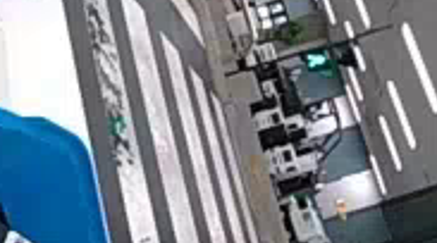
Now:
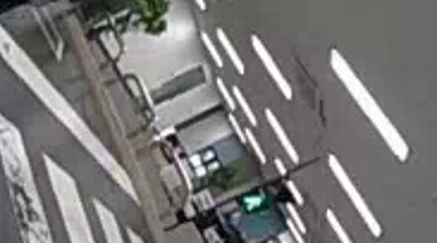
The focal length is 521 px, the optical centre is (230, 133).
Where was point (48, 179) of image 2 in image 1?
[121, 7]
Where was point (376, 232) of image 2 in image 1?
[435, 108]
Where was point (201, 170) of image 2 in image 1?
[268, 22]
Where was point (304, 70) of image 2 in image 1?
out of view
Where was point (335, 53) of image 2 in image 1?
out of view
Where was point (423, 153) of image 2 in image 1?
out of view
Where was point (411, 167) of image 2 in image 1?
out of view
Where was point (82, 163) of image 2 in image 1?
out of view
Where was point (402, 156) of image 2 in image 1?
out of view
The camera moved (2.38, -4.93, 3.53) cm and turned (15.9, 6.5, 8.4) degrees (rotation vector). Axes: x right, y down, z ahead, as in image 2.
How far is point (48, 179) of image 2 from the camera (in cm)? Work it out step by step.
Same point in image 1: (121, 7)
Lens distortion: small
Without the rotation = (121, 7) rotated by (-15.9, -6.5, -8.4) degrees = (54, 174)
Shift in x = 54 - 48 = 6 px, too small to triangulate
Depth by eye ~ 375.7 cm
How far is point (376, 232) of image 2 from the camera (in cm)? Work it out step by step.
Same point in image 1: (435, 108)
Lens distortion: small
Without the rotation = (435, 108) rotated by (-15.9, -6.5, -8.4) degrees = (377, 227)
Shift in y = 227 - 232 = -5 px, too small to triangulate
Depth by eye ~ 638.9 cm
